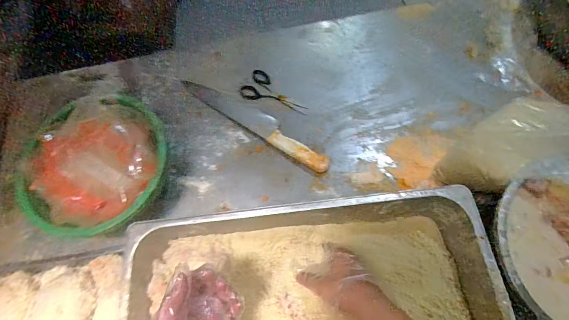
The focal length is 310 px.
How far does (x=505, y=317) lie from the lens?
41.8cm

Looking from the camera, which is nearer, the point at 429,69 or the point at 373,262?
the point at 373,262

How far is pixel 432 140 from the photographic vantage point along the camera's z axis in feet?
2.085

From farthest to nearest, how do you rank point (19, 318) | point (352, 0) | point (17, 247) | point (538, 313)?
point (352, 0) > point (17, 247) > point (19, 318) > point (538, 313)

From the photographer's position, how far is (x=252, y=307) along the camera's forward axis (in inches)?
19.83

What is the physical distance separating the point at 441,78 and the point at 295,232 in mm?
487

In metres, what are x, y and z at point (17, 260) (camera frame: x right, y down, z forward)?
(-0.518, 0.193, 0.606)

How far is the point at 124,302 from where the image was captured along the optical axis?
0.468 metres

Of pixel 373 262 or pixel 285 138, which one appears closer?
pixel 373 262

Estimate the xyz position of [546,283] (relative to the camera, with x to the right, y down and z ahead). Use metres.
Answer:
(0.371, 0.175, 0.443)

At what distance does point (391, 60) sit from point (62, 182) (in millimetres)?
721

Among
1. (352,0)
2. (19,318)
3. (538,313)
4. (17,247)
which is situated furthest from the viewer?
(352,0)

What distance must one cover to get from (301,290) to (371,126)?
35.8 centimetres

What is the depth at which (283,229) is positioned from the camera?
549 millimetres

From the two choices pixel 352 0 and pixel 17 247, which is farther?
pixel 352 0

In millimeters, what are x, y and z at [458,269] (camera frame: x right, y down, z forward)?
(283, 178, 509)

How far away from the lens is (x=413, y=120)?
0.663 metres

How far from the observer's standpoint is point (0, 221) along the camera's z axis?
661 mm

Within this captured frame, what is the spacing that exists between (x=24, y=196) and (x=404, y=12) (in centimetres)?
90.8

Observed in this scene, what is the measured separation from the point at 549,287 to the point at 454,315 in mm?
133

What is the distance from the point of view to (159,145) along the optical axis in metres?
0.580

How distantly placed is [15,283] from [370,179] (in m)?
0.682

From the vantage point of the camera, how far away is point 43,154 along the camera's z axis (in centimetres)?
55.5
